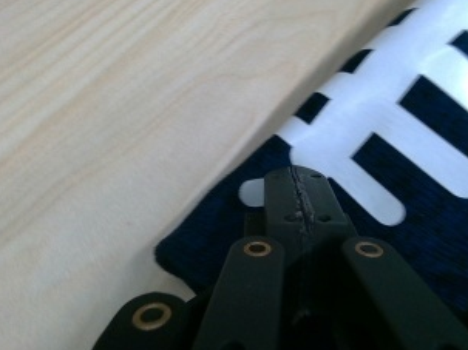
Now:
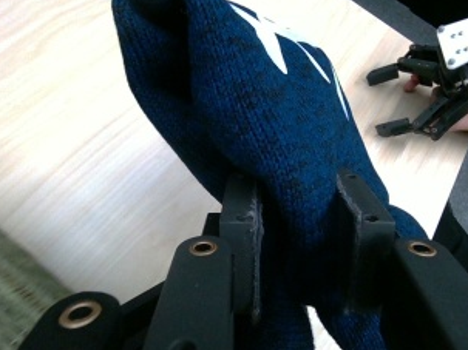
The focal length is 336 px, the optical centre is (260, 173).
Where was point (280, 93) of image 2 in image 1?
moved
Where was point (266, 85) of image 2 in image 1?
moved
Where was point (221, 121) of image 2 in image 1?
moved
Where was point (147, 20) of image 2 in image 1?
moved
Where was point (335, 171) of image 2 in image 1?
moved
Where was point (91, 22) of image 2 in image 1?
out of view
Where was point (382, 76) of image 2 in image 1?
out of view
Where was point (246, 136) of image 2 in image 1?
moved
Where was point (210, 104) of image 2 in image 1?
moved
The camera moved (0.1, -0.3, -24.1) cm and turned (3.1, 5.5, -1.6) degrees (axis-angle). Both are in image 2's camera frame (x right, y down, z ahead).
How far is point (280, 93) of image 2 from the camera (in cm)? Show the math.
In image 1: it moved, so can't triangulate
Depth ≈ 9.0 cm
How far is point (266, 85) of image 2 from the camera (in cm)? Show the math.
In image 1: it moved, so can't triangulate
Depth ≈ 8.6 cm
